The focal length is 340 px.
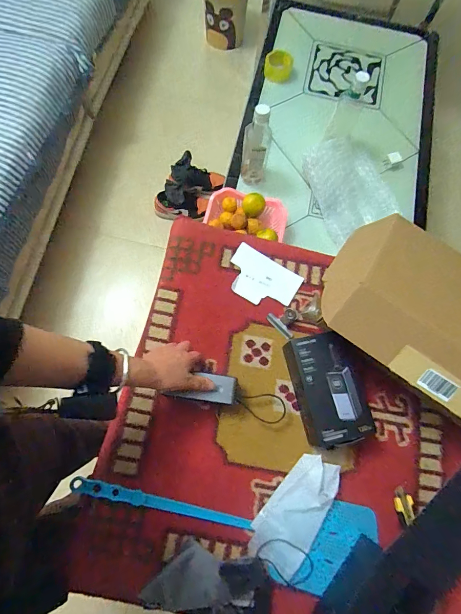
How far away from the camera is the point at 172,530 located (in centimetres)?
56.8

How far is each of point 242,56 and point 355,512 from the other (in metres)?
2.146

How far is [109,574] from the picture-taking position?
1.737ft

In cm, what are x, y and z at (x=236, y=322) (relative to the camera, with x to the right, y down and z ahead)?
(1.2, 3.1, 68.2)

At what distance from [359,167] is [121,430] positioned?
1.024m

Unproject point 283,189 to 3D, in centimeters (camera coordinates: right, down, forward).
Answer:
(16.7, -37.5, 107.2)

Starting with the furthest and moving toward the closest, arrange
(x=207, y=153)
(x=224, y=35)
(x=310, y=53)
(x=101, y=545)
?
(x=224, y=35)
(x=207, y=153)
(x=310, y=53)
(x=101, y=545)

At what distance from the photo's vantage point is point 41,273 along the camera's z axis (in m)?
1.476

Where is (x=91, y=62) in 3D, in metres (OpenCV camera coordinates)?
(-0.539, -0.951, 1.313)

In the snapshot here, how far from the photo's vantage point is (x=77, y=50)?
1300 mm

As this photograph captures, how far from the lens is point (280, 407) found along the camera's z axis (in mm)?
631

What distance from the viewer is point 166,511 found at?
578mm

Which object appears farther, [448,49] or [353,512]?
[448,49]

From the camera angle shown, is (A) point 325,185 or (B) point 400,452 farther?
(A) point 325,185

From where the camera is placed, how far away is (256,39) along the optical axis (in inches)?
71.24

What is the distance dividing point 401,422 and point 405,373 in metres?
0.183

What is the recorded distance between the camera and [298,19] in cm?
134.0

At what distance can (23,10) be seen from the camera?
1.289 metres

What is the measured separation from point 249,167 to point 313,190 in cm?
21.1

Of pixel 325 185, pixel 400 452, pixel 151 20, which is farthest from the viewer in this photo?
pixel 151 20

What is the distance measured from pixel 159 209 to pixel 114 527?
1245 millimetres

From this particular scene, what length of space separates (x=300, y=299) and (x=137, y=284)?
1.032 metres

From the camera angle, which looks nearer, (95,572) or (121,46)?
(95,572)
